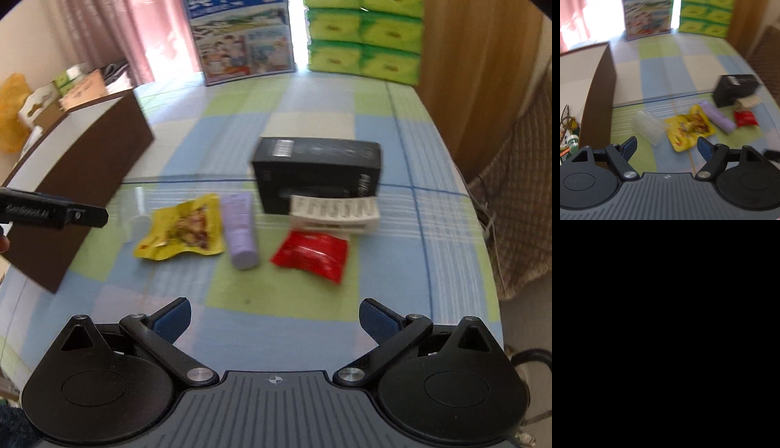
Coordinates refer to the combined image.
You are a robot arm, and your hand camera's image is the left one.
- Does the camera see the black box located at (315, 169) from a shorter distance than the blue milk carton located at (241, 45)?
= yes
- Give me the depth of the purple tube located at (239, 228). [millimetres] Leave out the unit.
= 260
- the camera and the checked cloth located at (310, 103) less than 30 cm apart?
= no
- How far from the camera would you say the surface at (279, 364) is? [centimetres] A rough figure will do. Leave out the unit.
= 20
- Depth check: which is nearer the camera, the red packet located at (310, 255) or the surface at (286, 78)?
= red packet located at (310, 255)
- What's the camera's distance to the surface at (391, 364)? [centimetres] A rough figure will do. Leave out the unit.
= 6
